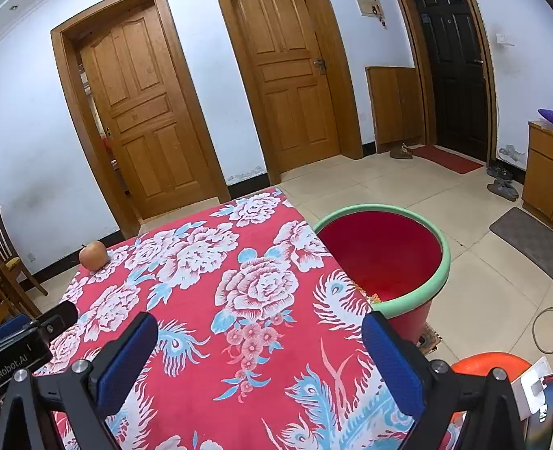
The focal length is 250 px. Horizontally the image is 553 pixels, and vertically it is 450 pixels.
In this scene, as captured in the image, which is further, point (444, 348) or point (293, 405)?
point (444, 348)

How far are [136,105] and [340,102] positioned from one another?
1834mm

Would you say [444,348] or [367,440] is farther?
[444,348]

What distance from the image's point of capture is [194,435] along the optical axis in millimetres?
154

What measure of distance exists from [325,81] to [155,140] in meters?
1.667

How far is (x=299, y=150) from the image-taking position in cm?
231.4

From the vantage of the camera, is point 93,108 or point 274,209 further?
point 93,108

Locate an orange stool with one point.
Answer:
[478,362]

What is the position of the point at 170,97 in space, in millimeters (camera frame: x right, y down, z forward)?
(-845, -1062, 1717)

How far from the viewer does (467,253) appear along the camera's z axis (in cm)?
94.5

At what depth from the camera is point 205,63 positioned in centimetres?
151.7

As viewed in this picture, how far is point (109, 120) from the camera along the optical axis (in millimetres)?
1683

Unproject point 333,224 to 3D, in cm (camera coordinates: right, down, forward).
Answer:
(10.7, -0.1, 45.6)

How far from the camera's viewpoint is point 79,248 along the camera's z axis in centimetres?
172.0

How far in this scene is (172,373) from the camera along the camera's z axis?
0.218 meters

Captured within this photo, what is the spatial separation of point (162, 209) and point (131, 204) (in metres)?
0.330

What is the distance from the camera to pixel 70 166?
1427 mm

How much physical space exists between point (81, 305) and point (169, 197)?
1911mm
